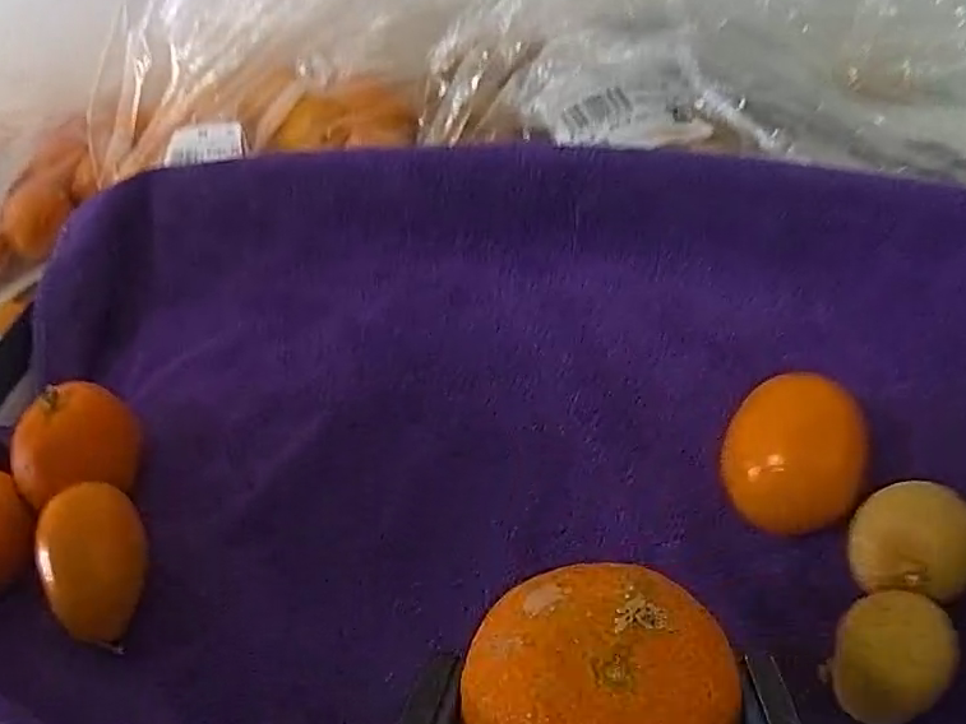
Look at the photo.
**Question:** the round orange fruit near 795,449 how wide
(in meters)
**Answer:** 0.031 meters

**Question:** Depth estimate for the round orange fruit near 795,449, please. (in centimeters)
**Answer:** 15.6 centimeters

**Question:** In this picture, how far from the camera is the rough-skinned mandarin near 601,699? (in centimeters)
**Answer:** 9.8 centimeters

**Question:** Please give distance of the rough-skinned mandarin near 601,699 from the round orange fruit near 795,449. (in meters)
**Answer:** 0.078 meters

